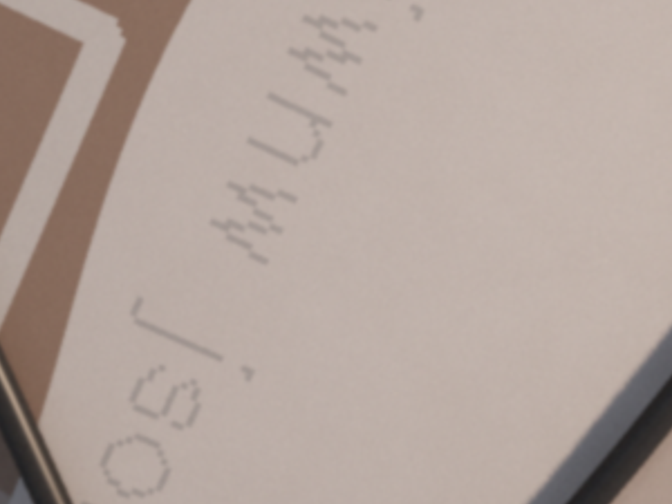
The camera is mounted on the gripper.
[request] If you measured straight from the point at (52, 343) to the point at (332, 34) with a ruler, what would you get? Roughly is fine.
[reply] Around 5 centimetres, point to point.
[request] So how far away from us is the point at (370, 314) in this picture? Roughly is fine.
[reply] It's roughly 15 centimetres from the lens.
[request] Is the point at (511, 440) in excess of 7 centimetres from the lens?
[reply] Yes
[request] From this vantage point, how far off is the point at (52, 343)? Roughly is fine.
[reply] 15 centimetres.
